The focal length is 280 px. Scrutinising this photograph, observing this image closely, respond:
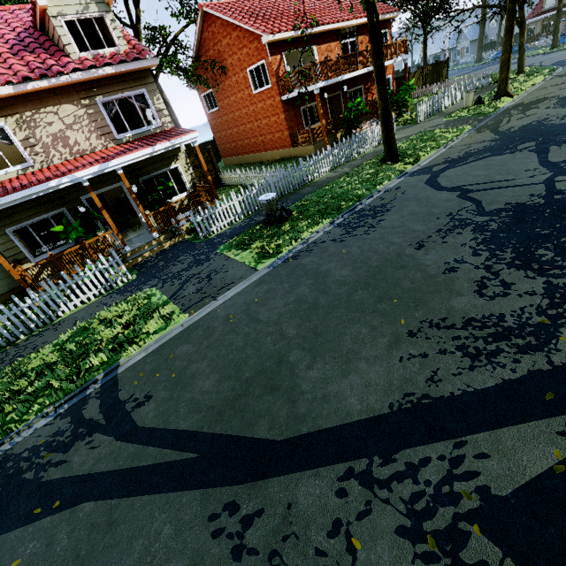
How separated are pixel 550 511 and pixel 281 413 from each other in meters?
2.89

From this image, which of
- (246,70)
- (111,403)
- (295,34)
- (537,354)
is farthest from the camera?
(246,70)

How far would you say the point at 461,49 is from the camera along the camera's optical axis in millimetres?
61656

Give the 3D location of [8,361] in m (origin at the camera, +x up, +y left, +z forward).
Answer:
(-2.06, 7.22, 7.45)

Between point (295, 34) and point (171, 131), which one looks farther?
point (295, 34)

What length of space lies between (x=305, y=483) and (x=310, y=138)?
18.5 meters

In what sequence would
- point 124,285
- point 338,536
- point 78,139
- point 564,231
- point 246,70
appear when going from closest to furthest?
point 338,536 < point 564,231 < point 124,285 < point 78,139 < point 246,70

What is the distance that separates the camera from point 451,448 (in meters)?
3.16

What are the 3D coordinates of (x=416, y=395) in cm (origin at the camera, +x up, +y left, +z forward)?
(-150, -178, 377)

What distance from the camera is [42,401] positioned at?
19.2 feet

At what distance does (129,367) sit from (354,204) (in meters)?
8.52

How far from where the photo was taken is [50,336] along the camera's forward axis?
26.1 ft

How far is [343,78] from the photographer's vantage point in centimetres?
1673

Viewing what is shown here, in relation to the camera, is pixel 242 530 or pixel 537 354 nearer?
pixel 242 530

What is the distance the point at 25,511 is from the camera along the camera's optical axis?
13.0ft

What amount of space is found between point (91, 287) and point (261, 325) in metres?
6.62

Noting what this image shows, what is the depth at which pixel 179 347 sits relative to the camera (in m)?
6.10

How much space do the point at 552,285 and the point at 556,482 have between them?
3.26 meters

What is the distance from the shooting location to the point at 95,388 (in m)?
5.78

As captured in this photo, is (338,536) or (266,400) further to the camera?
(266,400)

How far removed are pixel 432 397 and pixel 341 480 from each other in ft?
5.13

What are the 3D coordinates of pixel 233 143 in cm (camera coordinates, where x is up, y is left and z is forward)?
(1177, 415, 2392)

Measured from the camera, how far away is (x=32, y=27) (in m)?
10.7
